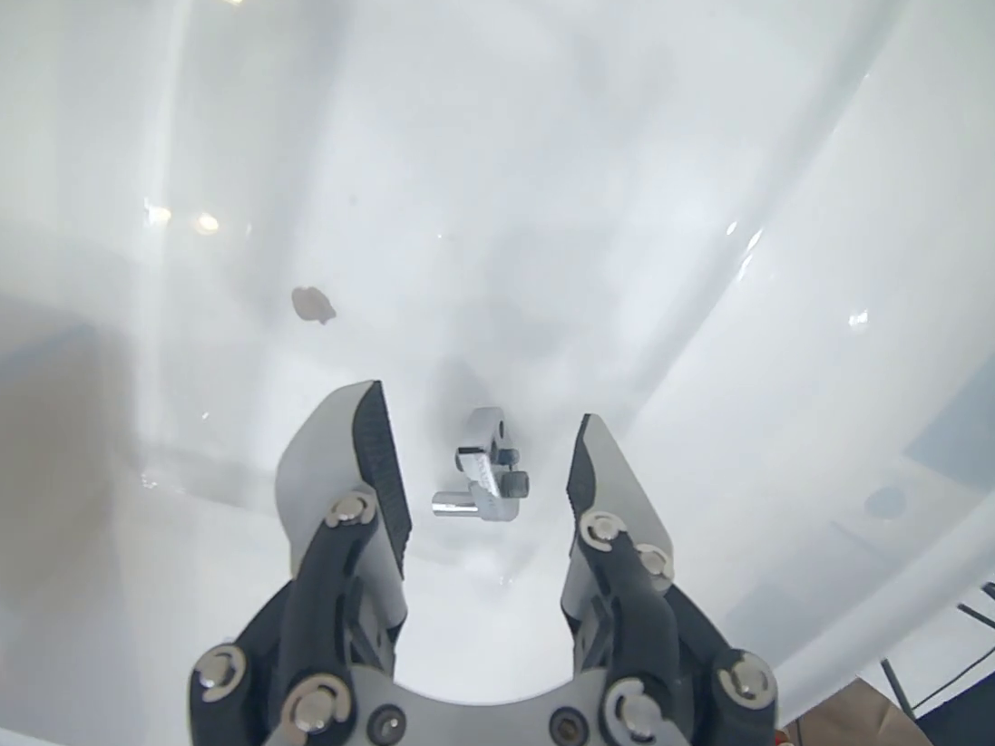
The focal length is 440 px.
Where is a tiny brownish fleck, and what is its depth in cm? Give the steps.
Position in the image: (312, 305)
Opposite edges: (300, 287), (323, 324)
Span in the image = sqrt((323 - 300)^2 + (324 - 287)^2) = 44 px
Physical span ≈ 1.3 cm
Depth = focal length * physical span / span in the image = 440 * 1.3 / 44 = 13.0 cm
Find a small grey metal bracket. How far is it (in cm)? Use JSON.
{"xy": [485, 455], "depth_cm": 13.7}
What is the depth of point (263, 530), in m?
0.181
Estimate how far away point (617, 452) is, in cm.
11.4
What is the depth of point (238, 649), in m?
0.072
